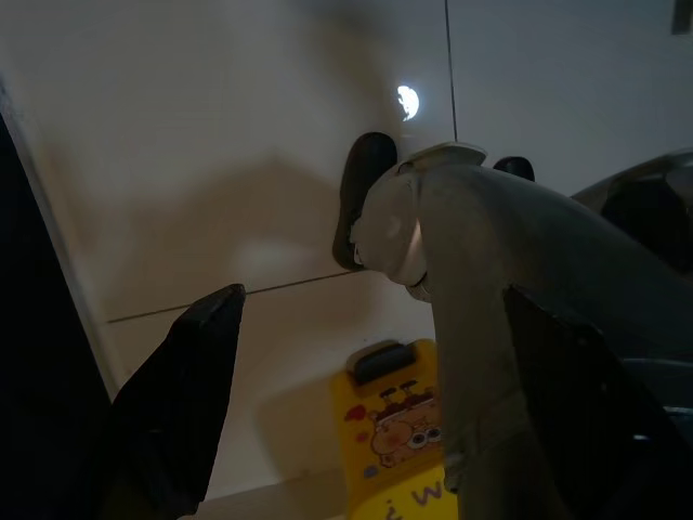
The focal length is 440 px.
Need to know the nearer one: point 380,265 or point 405,52.
=> point 380,265
Which is closer to where the photo was taken from, point 421,276 or point 421,109?
=> point 421,276
how far away is point 685,213 from the camera in this shot
[centimetres] Digits only.
=> 25.0
For this image, determine the depth of point 443,60. [centimetres] Digits only.
=> 57.3
Straight-line distance, point 380,265 to point 405,52 (centimetres)? Digits only.
=> 36.7
Point 198,154: more than 30 cm from the lens or not?
=> Yes
how far between point 421,109 and point 198,154
[centimetres] Digits only.
=> 29.8
